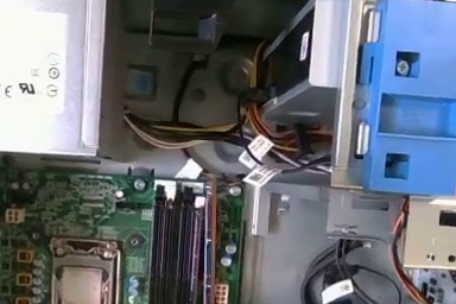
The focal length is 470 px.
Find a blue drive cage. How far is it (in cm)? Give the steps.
Pixel: (415, 68)
Edge pixels: (403, 192), (420, 0)
Size in the image = √((420 − 403)² + (192 − 0)²) = 193 px
Physical size ≈ 8.1 cm
Depth = focal length × physical size ÷ size in the image = 470 × 8.1 ÷ 193 = 19.7 cm
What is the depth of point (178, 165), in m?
0.361
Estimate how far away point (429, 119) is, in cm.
20.8
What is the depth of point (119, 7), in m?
0.246
